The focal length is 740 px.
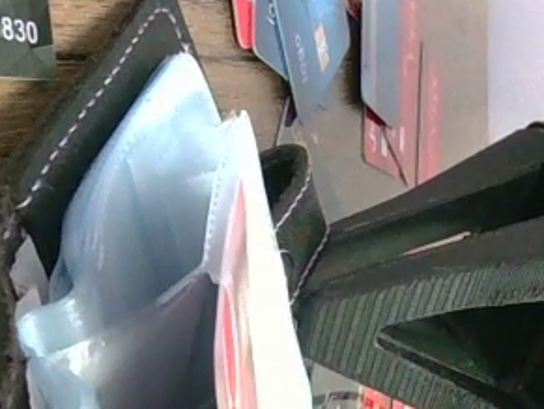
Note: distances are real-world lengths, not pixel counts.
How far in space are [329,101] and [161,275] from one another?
0.131 metres

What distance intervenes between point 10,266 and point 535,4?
0.660 metres

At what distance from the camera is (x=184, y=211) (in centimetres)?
9.9

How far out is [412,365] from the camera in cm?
14.6

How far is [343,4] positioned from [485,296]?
0.361 feet

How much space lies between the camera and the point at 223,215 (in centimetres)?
9.9

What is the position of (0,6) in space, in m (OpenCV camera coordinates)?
(-0.032, -0.023, 0.088)

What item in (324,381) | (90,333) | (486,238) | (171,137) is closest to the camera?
(90,333)

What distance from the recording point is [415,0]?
335 millimetres

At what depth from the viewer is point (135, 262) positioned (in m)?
0.091

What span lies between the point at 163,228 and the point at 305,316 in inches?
1.96

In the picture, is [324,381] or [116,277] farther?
[324,381]

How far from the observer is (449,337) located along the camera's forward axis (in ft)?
0.558

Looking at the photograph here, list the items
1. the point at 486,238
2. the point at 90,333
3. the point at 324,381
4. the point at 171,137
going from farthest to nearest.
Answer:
the point at 324,381 > the point at 486,238 > the point at 171,137 > the point at 90,333

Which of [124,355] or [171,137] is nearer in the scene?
[124,355]

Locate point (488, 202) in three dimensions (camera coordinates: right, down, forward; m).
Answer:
(0.050, 0.000, 0.172)

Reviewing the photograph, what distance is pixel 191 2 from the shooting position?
13.6 cm

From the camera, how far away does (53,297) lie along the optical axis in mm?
84

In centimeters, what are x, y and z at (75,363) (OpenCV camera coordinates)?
(-2.1, 1.7, 7.7)

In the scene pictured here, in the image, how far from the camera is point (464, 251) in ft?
0.466

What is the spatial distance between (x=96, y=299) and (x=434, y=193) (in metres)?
0.105

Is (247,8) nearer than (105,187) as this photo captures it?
No

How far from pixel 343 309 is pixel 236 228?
0.142 ft
